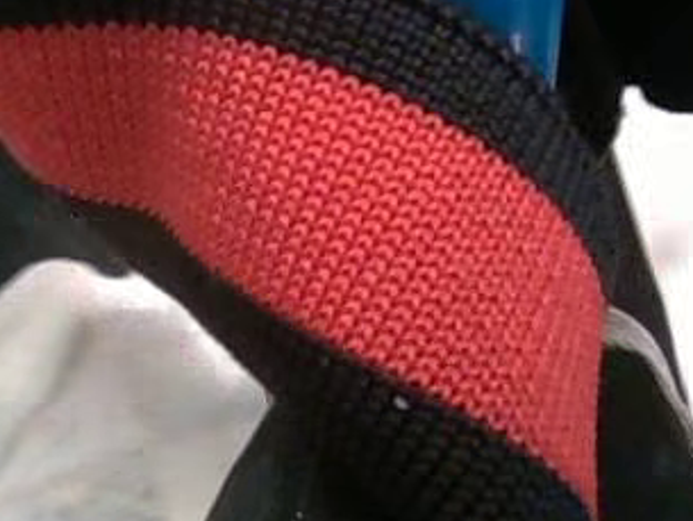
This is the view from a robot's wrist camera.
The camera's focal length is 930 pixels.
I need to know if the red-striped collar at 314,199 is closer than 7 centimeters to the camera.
Yes

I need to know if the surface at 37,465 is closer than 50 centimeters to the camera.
No

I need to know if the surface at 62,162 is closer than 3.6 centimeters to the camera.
No

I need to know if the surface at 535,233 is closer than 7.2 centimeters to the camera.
Yes

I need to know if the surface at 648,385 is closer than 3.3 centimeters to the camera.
No

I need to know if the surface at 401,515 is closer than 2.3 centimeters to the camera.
No

